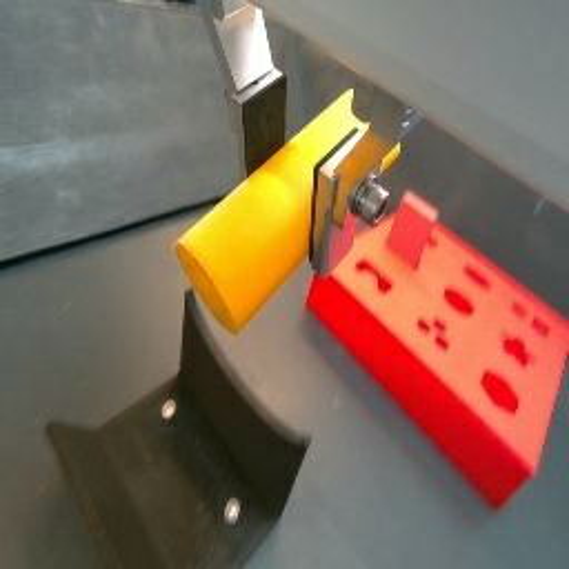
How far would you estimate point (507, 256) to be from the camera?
1.604 feet

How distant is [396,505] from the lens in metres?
0.277

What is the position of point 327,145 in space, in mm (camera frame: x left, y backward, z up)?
(-20, -138, 41)

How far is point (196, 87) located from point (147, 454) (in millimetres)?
382

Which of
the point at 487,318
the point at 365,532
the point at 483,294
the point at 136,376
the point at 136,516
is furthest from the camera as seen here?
the point at 483,294

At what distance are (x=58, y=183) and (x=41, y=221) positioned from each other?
36 mm

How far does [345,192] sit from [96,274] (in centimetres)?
31.4

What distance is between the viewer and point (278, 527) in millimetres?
244

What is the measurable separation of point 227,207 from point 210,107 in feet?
1.363

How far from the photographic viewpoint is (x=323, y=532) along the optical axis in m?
0.250

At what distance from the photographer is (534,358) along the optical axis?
357 millimetres

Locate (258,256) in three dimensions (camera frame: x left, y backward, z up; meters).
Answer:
(0.007, -0.119, 0.007)

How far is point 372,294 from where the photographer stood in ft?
1.165

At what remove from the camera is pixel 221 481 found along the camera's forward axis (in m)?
0.247

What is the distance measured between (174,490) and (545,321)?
1.427 feet

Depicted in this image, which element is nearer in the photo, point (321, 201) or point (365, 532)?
point (321, 201)

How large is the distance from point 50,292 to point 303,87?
0.502 metres

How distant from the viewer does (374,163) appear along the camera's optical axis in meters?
0.109

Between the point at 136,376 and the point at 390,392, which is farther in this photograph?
the point at 390,392

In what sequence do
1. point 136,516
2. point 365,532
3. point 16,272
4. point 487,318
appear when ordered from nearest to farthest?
point 136,516, point 365,532, point 16,272, point 487,318

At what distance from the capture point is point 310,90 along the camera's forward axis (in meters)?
0.649

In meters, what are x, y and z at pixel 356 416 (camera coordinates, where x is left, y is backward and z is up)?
(-0.073, -0.321, -0.092)

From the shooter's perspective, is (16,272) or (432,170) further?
(432,170)
